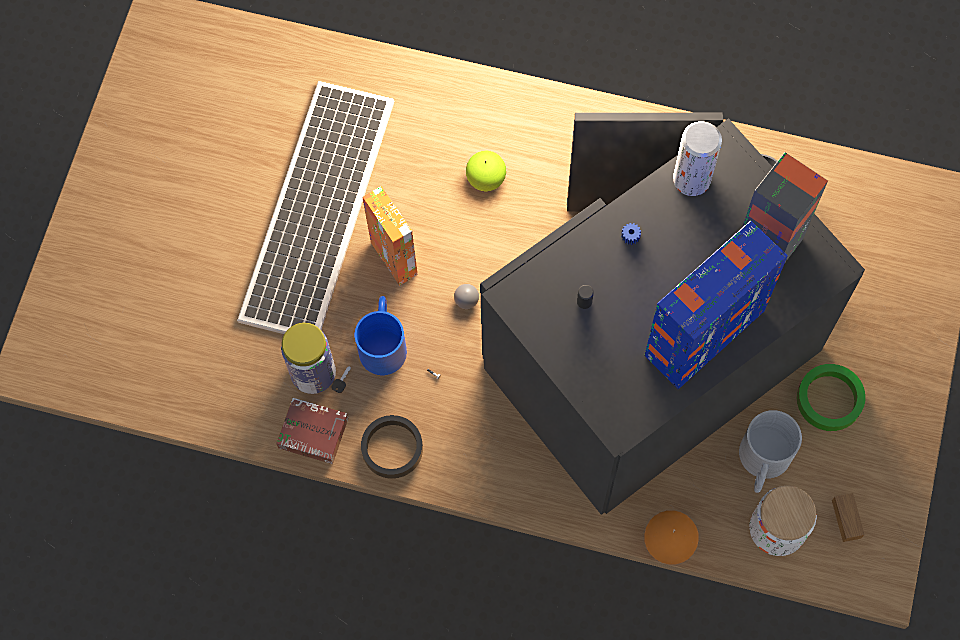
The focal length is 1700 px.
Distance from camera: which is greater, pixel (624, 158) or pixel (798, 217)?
pixel (624, 158)
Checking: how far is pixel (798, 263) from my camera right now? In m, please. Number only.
2.35
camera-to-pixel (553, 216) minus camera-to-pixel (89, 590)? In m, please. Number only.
-0.58
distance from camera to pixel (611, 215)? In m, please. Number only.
2.38
